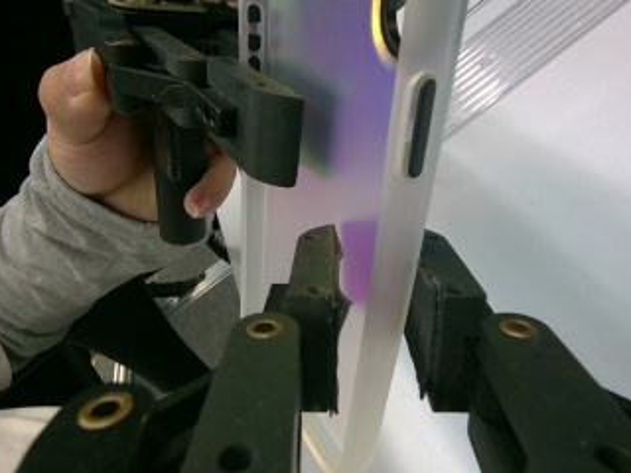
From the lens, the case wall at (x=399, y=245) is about 3.1 in away.
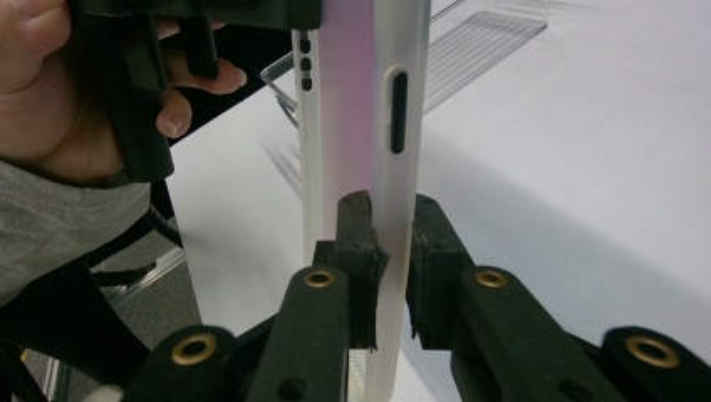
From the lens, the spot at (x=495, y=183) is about 9.7 in away.
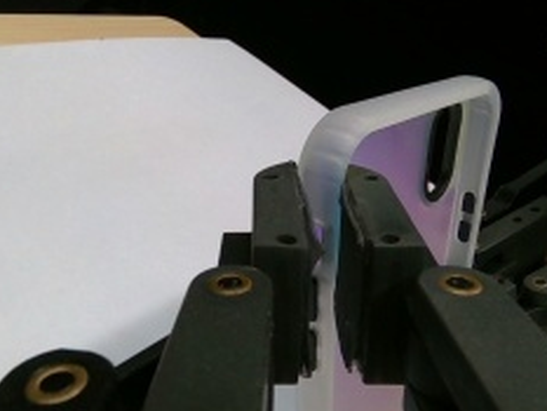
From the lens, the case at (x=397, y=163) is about 6.3 in away.
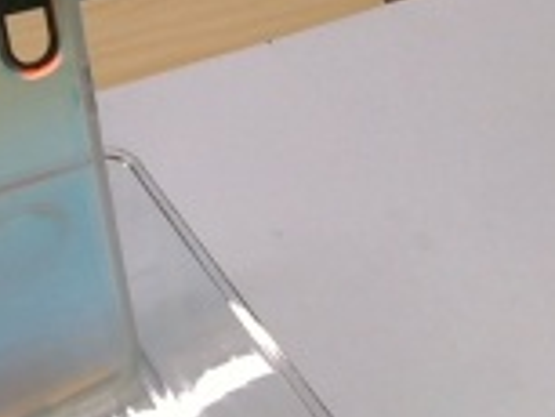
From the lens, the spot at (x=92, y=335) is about 10.2 in away.
